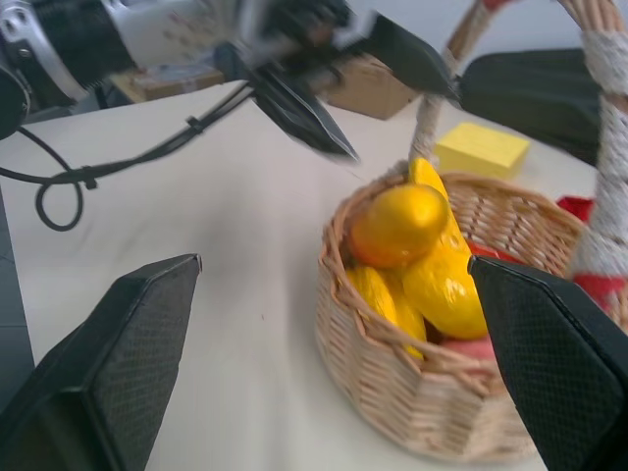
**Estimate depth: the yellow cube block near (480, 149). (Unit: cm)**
Somewhere near 51.5 centimeters.

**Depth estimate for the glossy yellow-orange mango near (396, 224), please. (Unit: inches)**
Depth: 9.6 inches.

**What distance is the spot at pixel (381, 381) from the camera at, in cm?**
The spot at pixel (381, 381) sits about 22.0 centimeters away.

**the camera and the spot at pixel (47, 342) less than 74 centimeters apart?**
Yes

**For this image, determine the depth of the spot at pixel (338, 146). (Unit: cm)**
I'd say 21.1 centimeters.

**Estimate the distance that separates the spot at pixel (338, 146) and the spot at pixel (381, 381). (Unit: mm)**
That's roughly 133 millimeters.

